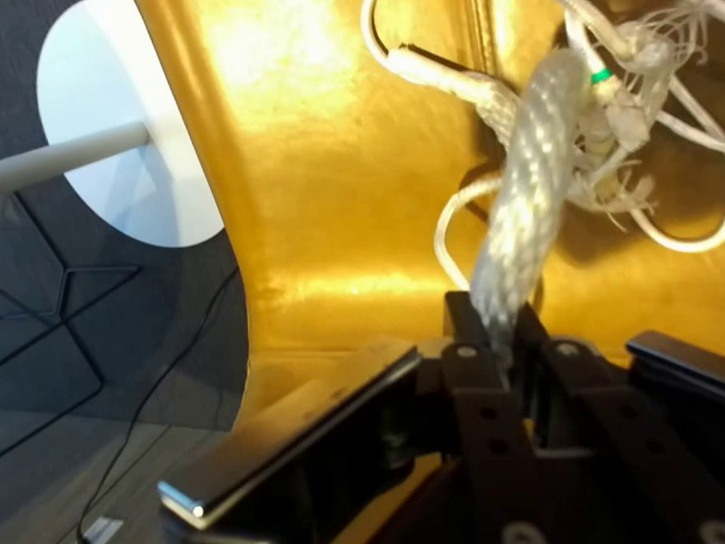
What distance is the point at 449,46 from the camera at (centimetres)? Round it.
32 cm.
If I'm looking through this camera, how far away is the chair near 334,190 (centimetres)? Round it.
The camera is 39 cm from the chair near 334,190.
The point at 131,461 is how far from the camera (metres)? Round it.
The depth is 1.66 m.
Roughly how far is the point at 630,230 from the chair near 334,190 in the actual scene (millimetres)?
That's roughly 193 mm.
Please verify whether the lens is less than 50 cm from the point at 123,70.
Nope.
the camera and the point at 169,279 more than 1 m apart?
Yep.
